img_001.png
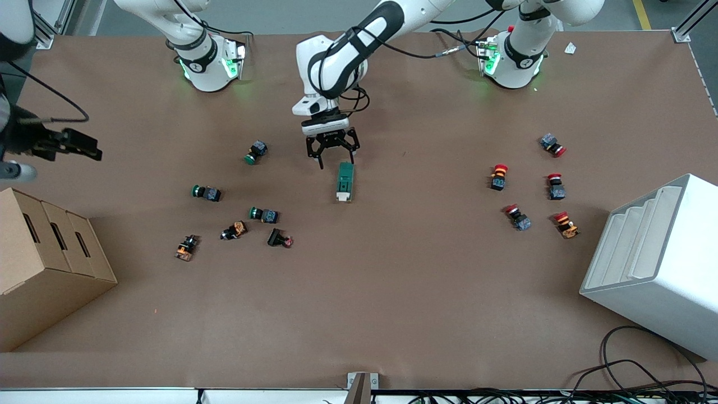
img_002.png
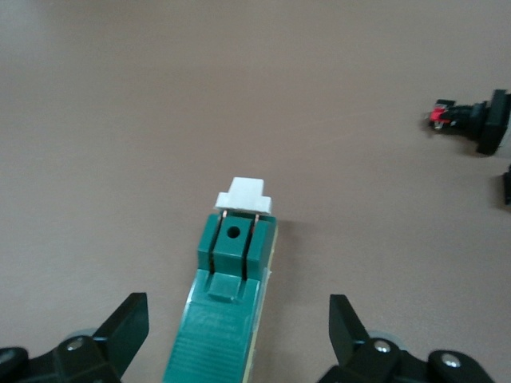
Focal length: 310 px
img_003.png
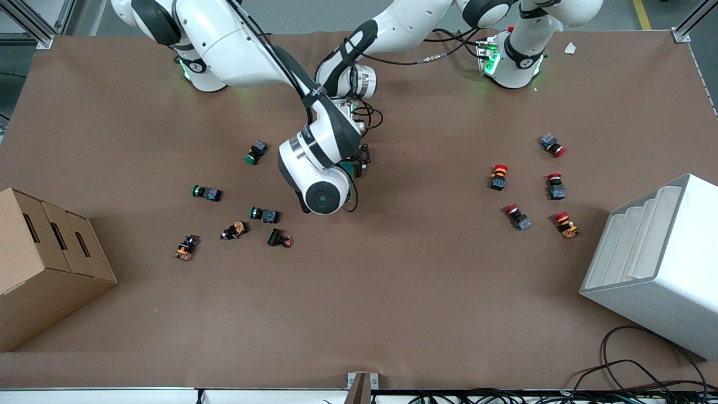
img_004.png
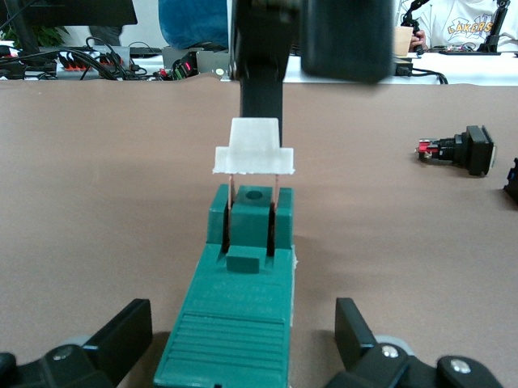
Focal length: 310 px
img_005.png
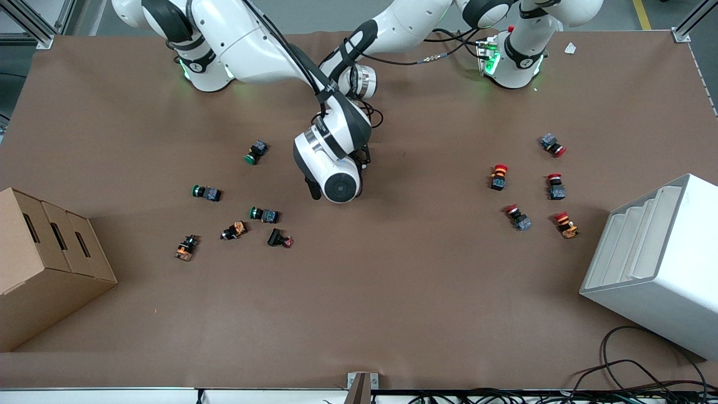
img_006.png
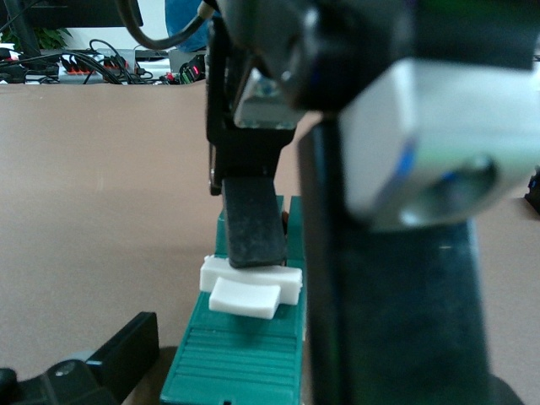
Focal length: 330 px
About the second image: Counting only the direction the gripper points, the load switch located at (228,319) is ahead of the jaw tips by 2 centimeters.
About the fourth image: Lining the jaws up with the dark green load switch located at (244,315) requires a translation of 0 centimeters to the right and 2 centimeters up.
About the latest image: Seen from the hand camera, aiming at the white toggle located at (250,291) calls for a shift up.
